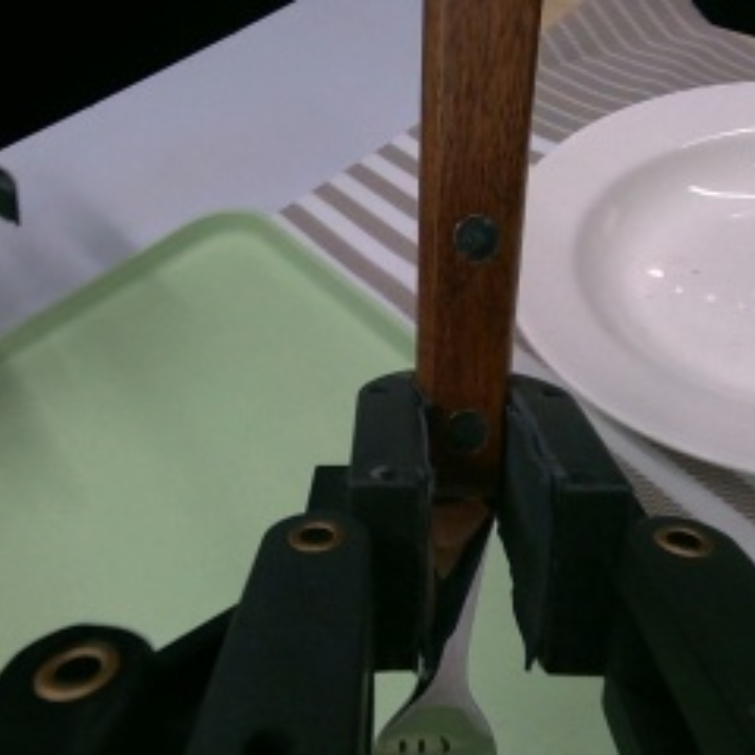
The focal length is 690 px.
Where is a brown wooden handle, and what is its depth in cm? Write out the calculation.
Position in the image: (479, 42)
Edge pixels: (420, 243), (517, 250)
Apparent size = sqrt((517 - 420)^2 + (250 - 243)^2) = 97 px
Real size: about 1.1 cm
Distance from the camera = focal length * real size / apparent size = 690 * 1.1 / 97 = 7.8 cm
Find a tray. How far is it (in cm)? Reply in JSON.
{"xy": [51, 495], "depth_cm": 27.8}
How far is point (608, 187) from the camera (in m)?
0.296
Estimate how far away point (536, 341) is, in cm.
23.8
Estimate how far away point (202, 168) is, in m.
0.416
